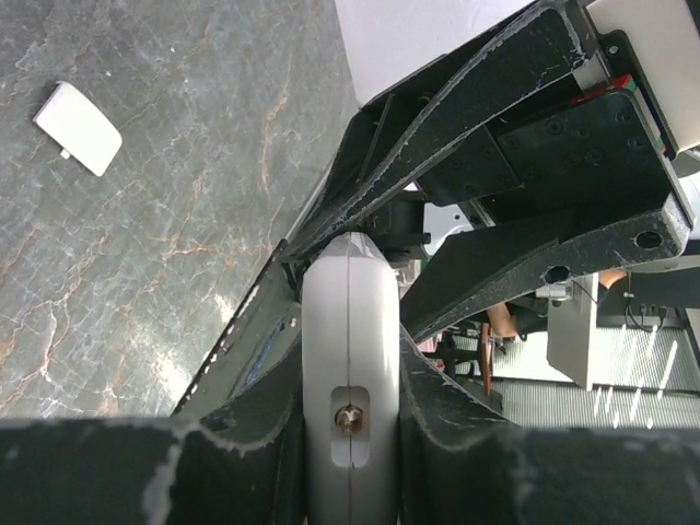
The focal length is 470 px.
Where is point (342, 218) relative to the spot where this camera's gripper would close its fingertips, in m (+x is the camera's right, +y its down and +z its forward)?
(-0.004, -0.035, 0.018)

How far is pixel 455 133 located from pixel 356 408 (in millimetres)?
110

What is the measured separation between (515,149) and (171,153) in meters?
0.276

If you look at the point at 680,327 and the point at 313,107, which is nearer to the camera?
the point at 313,107

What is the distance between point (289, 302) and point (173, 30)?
295 mm

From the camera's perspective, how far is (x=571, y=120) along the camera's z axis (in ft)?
0.525

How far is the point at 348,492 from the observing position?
7.8 centimetres

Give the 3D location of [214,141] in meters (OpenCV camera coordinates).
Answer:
(-0.118, -0.106, 0.416)

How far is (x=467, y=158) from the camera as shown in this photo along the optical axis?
0.193 meters

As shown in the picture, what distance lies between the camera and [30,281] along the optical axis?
261 millimetres

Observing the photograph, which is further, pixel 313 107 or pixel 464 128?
pixel 313 107

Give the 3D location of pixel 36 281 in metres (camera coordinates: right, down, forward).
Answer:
(-0.174, 0.011, 0.264)

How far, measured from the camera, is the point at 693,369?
3961 millimetres

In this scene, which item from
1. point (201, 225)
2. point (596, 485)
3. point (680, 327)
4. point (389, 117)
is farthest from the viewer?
point (680, 327)

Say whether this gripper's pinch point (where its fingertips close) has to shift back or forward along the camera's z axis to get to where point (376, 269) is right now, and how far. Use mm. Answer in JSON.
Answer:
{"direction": "back", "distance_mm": 70}

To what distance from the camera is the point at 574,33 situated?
129 millimetres

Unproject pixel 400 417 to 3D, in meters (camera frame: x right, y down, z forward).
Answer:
(0.009, 0.027, 0.081)

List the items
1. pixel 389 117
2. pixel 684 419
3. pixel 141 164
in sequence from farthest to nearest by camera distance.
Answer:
pixel 684 419
pixel 141 164
pixel 389 117

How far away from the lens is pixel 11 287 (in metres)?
0.251

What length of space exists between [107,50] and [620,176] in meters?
0.310

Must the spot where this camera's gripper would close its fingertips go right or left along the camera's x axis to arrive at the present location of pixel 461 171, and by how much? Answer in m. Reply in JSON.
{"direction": "right", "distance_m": 0.046}

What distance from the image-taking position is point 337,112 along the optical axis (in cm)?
68.6

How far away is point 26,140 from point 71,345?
0.119 meters

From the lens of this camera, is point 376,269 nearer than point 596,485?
No

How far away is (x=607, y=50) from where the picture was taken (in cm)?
14.8

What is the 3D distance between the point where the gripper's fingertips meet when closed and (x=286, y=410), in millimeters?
68

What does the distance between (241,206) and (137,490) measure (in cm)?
43.1
